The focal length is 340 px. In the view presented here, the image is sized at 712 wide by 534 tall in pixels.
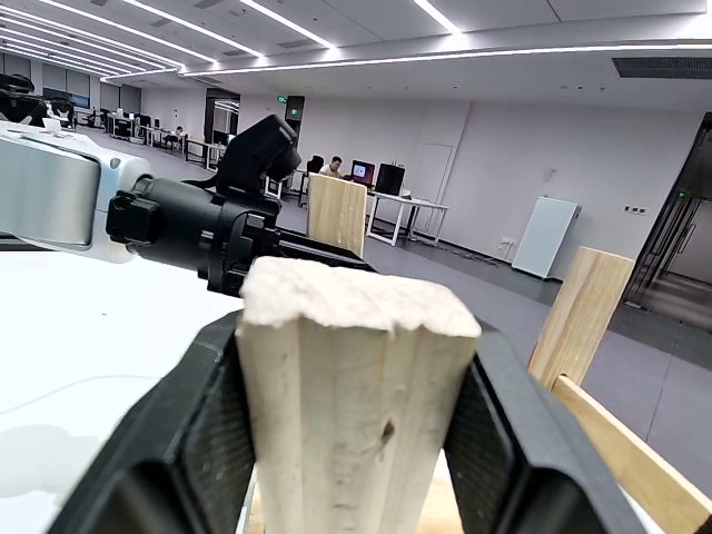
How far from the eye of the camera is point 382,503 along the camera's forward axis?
0.08 meters

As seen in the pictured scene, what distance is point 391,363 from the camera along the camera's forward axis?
0.07 m

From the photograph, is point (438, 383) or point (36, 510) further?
point (36, 510)

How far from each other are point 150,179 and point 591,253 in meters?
0.33

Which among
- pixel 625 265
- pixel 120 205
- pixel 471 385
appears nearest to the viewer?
pixel 471 385

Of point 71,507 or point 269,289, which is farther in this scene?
point 269,289

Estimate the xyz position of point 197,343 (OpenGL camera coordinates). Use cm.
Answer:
(-3.1, -1.1, -6.8)

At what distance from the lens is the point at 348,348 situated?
63 mm

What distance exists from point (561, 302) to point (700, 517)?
0.17m

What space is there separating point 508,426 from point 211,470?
5.1cm

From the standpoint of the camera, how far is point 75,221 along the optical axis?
0.18 metres

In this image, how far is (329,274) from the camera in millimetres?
77

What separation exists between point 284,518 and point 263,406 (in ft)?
0.12

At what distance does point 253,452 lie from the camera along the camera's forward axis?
7.7 centimetres

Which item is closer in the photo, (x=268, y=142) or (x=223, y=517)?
(x=223, y=517)

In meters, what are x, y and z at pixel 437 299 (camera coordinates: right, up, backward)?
(0.018, -0.003, -0.074)

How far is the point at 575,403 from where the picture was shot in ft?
0.96

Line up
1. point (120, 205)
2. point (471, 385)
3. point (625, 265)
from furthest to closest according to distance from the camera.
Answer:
point (625, 265), point (120, 205), point (471, 385)

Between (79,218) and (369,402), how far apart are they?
7.62 inches

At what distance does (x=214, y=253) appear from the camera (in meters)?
0.19

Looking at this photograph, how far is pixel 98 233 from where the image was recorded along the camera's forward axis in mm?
185

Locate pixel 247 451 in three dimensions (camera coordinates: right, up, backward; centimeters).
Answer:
(-2.3, -3.5, -7.3)
